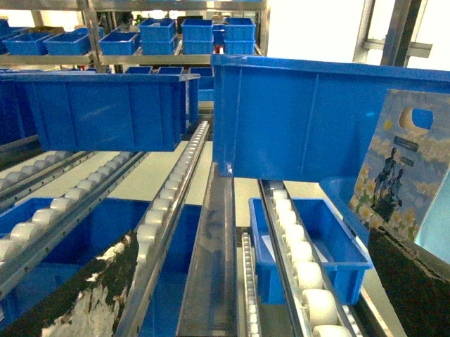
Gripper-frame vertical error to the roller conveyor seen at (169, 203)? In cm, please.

down by 17.1 cm

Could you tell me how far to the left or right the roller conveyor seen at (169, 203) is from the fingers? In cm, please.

left by 9.7 cm

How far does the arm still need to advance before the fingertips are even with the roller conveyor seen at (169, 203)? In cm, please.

roughly 25.2 cm

